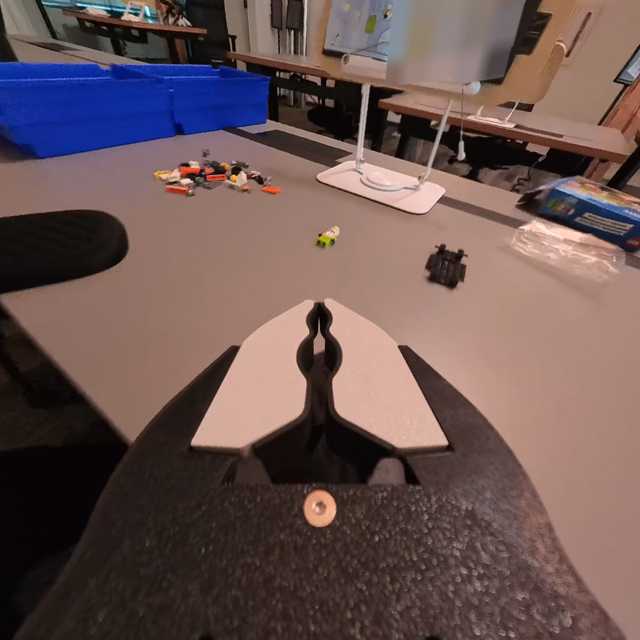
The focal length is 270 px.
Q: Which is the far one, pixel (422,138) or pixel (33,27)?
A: pixel (33,27)
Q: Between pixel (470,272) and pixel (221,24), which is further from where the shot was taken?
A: pixel (221,24)
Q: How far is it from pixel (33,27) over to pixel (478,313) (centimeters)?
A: 857.5cm
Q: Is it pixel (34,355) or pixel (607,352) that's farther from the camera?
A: pixel (34,355)
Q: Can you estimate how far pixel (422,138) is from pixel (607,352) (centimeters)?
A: 178.4cm
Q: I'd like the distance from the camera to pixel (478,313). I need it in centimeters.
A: 29.8cm
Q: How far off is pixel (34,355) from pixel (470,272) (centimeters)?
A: 140.4cm
